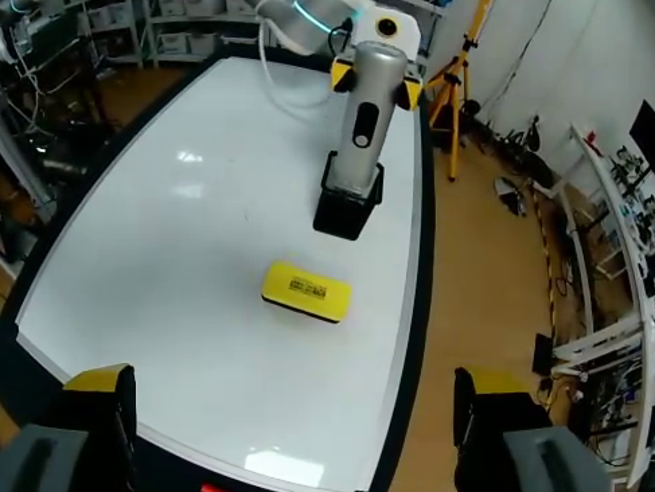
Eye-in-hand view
is the spot at (449, 145) nearer to camera compared to the spot at (303, 433) -> no
farther from camera: the spot at (175, 65) than the spot at (474, 284)? -> yes
The spot at (518, 262) and the spot at (175, 65): distance? -> Roughly 324 centimeters.
At what distance from the camera does the spot at (511, 192) appear? -> 187 centimeters or so.
